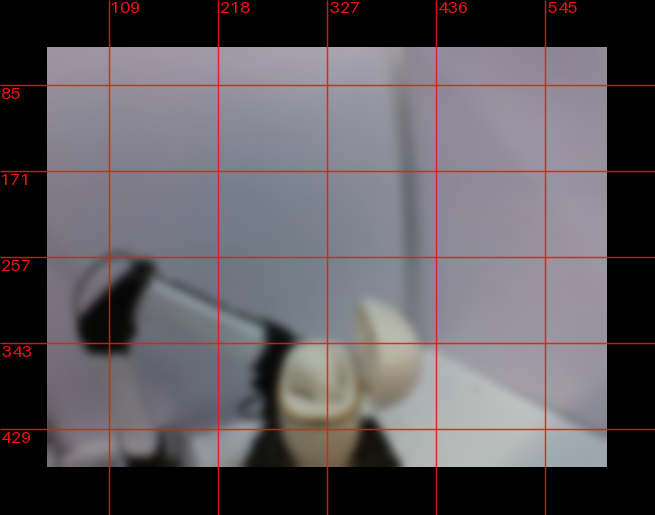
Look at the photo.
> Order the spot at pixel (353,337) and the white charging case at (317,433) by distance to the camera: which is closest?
The white charging case at (317,433).
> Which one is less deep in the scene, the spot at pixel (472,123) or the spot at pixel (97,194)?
The spot at pixel (97,194) is nearer the lens.
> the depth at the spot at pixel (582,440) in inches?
Looks like 18.6 in.
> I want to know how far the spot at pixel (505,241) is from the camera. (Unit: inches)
The camera is 25.9 in from the spot at pixel (505,241).
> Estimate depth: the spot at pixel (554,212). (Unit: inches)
21.2 in.
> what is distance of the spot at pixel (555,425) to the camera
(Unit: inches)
Its depth is about 21.1 in.
